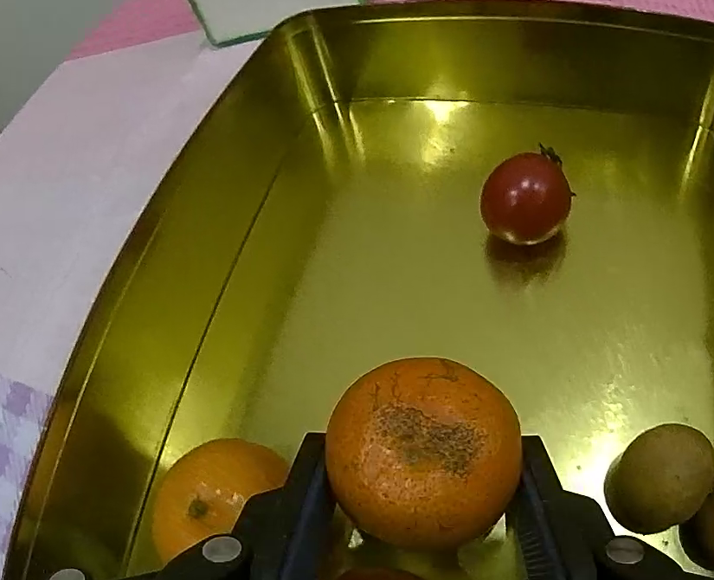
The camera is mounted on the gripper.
Query: I need to know if pixel (407,46) is closer than 12 inches to the camera. Write 1 for yes and 0 for no.
Result: 1
Query: Tell me which of the smaller orange mandarin near (212,503) and pixel (679,135) sits nearer to the lens.
Result: smaller orange mandarin near (212,503)
Query: What's the distance to pixel (591,125) from the camera position in inches? Digits only.
Result: 7.3
Query: Tell me how far into the scene pixel (652,499) sits, measured from the camera. (in inches) Digits only.
Result: 3.8
